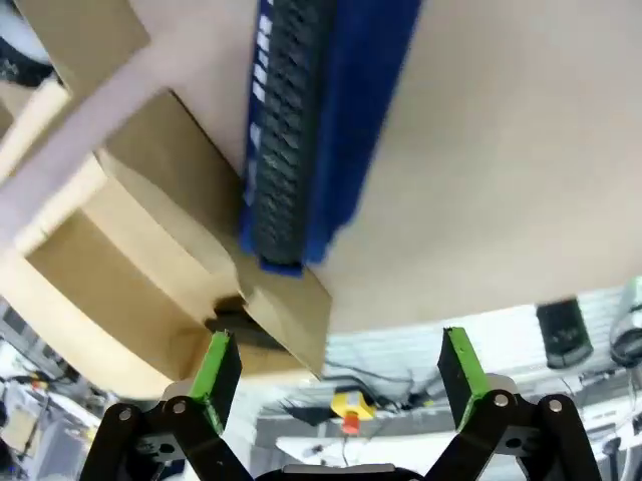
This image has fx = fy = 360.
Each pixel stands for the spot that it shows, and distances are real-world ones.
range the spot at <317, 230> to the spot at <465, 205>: 13.5 centimetres.
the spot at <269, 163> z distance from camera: 14.8 centimetres.
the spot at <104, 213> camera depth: 31.7 centimetres.
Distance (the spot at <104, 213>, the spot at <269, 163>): 25.7 centimetres.
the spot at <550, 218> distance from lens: 25.0 centimetres.
